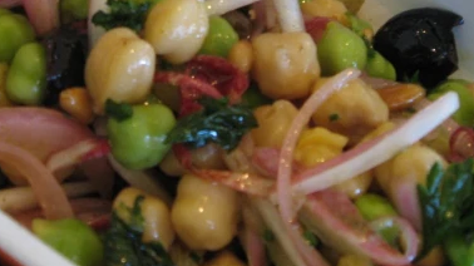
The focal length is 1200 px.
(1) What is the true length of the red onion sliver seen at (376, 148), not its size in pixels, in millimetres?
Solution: About 26 millimetres
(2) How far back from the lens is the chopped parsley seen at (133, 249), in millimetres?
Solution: About 166 millimetres
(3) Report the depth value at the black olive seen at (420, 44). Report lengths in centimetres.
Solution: About 20.2 centimetres
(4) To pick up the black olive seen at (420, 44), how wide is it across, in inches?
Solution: About 0.5 inches
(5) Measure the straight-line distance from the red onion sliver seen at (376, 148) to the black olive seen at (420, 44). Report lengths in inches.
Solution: About 1.4 inches
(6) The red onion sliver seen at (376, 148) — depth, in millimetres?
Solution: About 171 millimetres
